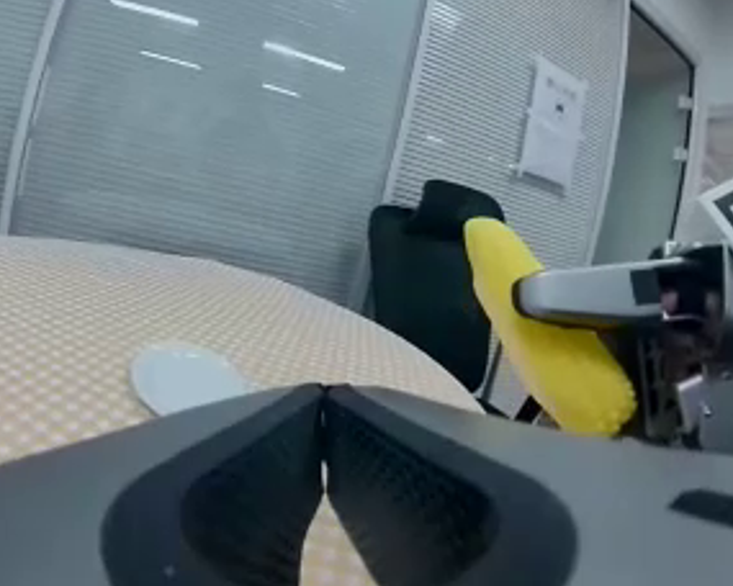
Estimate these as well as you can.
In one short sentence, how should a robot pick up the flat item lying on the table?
Grip it gently by its rim and keep it level as you lift.
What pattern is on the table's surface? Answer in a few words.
Beige and white checks
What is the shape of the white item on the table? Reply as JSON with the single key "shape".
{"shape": "round"}
Where along the depth axis is the spot at pixel x=279, y=50, counting from the camera in millimetres?
Approx. 938 mm.
For this image, determine the depth of the paper notice located at x=546, y=119. [millimetres]
Approx. 1401 mm.
What's the distance from my viewpoint to the spot at pixel x=348, y=8 in millimetres?
Approx. 975 mm.
Report the depth value at the spot at pixel x=330, y=124. [millimetres]
Approx. 1073 mm.
